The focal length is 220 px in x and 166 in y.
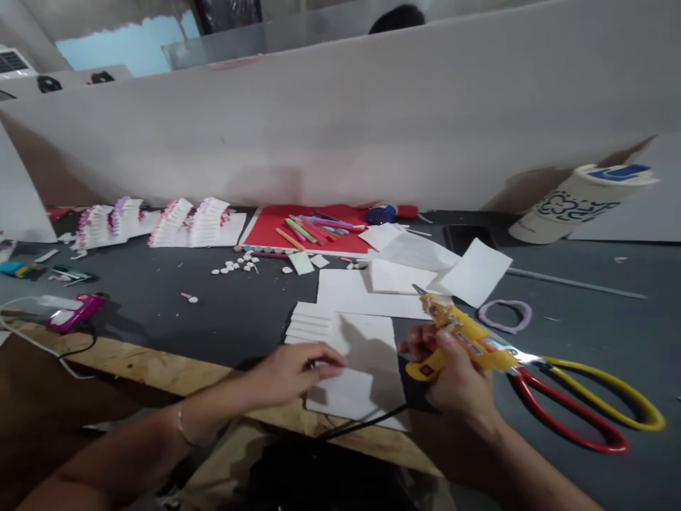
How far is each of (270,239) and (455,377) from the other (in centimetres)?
44.6

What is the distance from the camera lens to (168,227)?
527mm

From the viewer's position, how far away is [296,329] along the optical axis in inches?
14.55

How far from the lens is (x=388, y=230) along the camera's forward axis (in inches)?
23.28

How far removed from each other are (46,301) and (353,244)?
0.649 meters

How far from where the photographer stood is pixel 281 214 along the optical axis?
626 mm

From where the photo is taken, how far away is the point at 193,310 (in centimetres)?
38.3

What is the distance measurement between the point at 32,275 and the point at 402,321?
3.016ft

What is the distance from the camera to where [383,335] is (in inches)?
15.61

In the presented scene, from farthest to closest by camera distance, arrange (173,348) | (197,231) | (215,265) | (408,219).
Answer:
1. (408,219)
2. (197,231)
3. (215,265)
4. (173,348)

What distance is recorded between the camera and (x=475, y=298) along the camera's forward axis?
1.558 ft

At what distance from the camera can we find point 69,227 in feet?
1.843

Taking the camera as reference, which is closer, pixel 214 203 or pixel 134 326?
pixel 134 326

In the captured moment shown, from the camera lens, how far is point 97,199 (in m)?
0.565

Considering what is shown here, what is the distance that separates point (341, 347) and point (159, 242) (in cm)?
56.8

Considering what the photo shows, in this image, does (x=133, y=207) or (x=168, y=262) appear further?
(x=133, y=207)

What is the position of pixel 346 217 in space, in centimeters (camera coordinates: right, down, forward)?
(1.0, -13.5, 62.6)

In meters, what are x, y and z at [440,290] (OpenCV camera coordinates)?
(0.162, 0.082, 0.464)

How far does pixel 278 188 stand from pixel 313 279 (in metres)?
0.340

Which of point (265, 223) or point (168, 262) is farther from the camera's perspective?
point (265, 223)

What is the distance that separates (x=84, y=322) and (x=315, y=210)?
25.36 inches

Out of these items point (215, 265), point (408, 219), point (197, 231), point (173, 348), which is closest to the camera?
point (173, 348)

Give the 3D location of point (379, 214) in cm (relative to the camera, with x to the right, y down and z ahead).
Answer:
(8.3, -13.0, 58.6)
